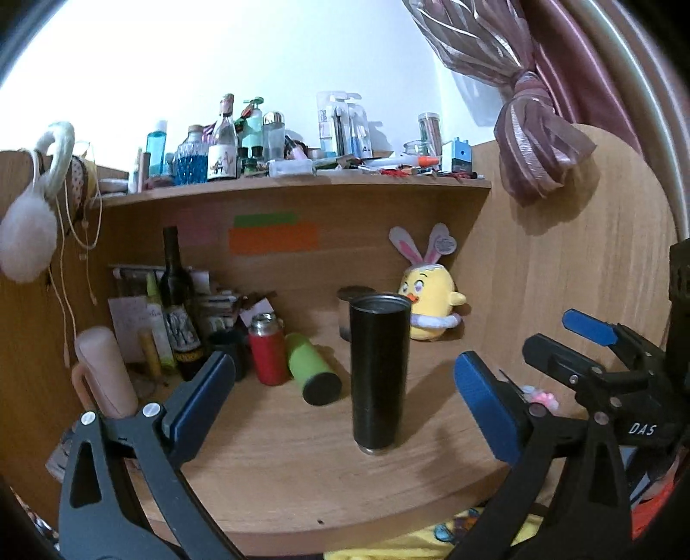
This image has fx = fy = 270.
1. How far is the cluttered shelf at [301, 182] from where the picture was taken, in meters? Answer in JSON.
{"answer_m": 0.380}
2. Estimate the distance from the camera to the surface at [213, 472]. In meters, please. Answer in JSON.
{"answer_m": 0.242}
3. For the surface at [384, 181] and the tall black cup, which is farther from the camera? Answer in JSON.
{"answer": "surface at [384, 181]"}
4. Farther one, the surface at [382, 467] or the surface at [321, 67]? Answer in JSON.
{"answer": "surface at [321, 67]"}
